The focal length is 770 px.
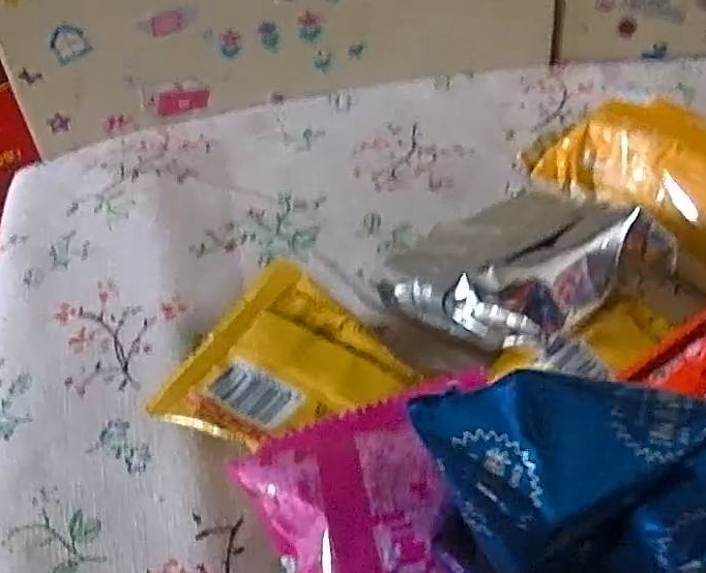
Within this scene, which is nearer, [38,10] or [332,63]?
[38,10]

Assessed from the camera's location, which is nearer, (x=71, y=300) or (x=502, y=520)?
(x=502, y=520)

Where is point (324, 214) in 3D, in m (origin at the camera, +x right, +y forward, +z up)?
(-0.011, 0.314, 0.029)

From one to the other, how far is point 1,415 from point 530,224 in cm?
19.1

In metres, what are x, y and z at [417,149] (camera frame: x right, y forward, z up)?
(0.029, 0.343, 0.062)

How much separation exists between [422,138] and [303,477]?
0.681ft

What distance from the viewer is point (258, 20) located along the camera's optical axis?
1.130 ft

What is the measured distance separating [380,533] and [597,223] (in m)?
0.124

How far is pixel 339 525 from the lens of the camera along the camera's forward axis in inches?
6.83

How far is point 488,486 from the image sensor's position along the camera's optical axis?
125 millimetres

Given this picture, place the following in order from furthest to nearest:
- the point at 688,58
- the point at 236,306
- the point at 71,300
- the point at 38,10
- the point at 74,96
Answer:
1. the point at 688,58
2. the point at 74,96
3. the point at 38,10
4. the point at 71,300
5. the point at 236,306

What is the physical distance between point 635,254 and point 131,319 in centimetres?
17.5

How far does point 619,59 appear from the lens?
15.80 inches

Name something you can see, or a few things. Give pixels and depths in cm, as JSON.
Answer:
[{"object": "table", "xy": [98, 416], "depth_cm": 24.1}]

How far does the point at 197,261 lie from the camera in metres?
0.292

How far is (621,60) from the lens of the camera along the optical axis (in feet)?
1.318

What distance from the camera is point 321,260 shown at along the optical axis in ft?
0.959

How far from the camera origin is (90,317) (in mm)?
276
